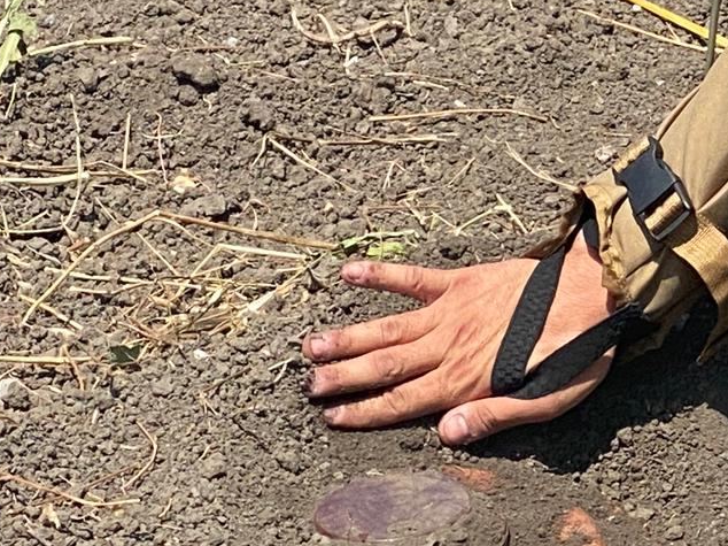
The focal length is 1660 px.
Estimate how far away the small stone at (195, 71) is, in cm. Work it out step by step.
Endpoints: (171, 59), (221, 83)
True size ≈ 10.1 cm
Size in the image = √((221 - 171)² + (83 - 59)²) = 55 px
Depth = focal length × true size / size in the image = 1660 × 10.1 / 55 = 304.8 cm
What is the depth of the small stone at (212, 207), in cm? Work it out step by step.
Endpoints: (183, 203), (235, 210)
True size ≈ 9.1 cm
Size in the image = √((235 - 183)² + (210 - 203)²) = 52 px
Depth = focal length × true size / size in the image = 1660 × 9.1 / 52 = 290.5 cm
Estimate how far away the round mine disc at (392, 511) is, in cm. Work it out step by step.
Endpoints: (313, 514), (471, 499)
True size ≈ 23.8 cm
Size in the image = √((471 - 313)² + (514 - 499)²) = 159 px
Depth = focal length × true size / size in the image = 1660 × 23.8 / 159 = 248.5 cm
